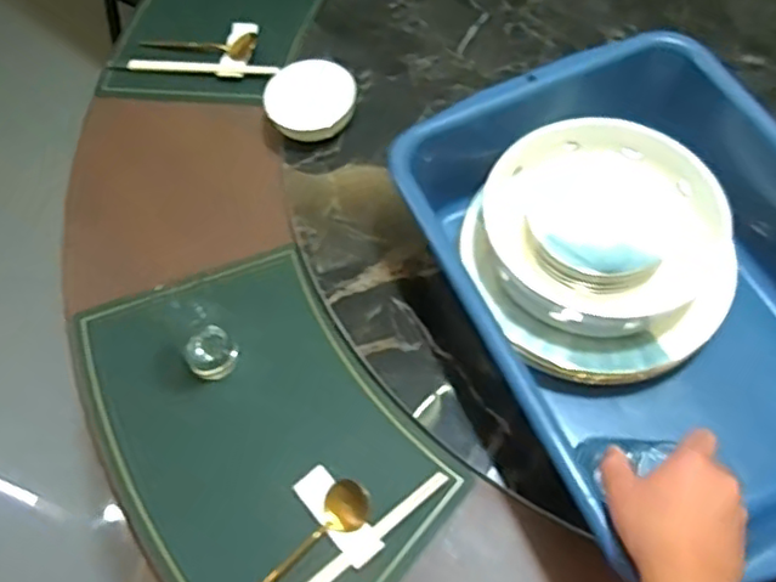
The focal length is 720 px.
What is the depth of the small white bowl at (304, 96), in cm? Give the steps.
Edges: (262, 101), (356, 101)
Physical span ≈ 12.5 cm
Span in pixels = 356 - 262 = 94 px
Depth = focal length · physical span / span in pixels = 720 · 12.5 / 94 = 95.7 cm
